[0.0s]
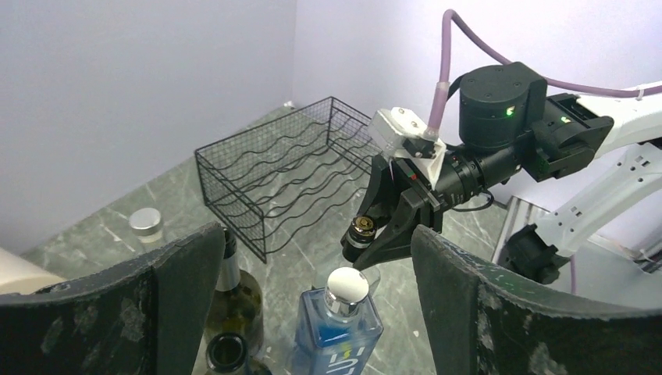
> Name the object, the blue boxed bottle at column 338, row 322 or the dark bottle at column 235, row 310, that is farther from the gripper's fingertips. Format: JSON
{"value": "dark bottle"}
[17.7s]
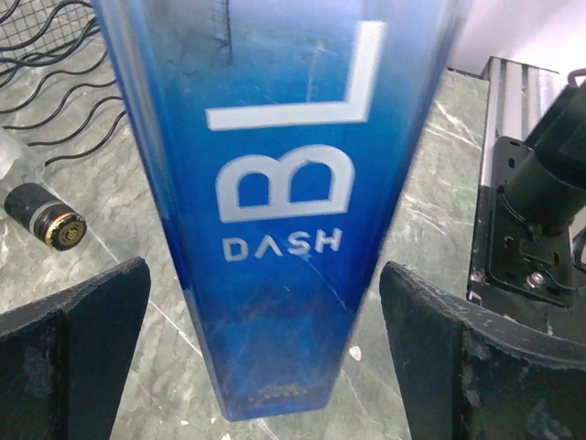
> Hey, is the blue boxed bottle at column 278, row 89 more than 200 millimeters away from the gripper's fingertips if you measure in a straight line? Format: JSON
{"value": false}
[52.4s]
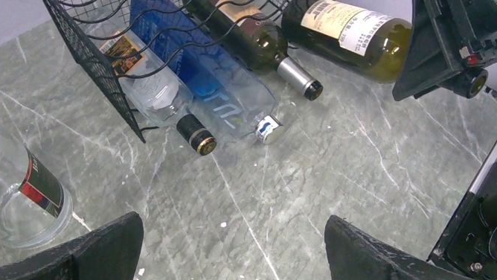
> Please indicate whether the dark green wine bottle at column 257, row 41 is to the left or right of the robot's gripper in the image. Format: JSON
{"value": "right"}
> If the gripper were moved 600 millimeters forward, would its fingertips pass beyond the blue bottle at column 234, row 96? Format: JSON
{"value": true}
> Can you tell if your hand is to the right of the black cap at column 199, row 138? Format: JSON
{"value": true}
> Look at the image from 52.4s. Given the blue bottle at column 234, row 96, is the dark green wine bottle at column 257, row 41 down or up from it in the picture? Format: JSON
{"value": "up"}
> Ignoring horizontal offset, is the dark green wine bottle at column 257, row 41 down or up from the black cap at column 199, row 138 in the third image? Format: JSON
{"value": "up"}
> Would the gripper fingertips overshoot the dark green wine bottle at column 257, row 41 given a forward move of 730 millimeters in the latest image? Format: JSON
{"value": true}
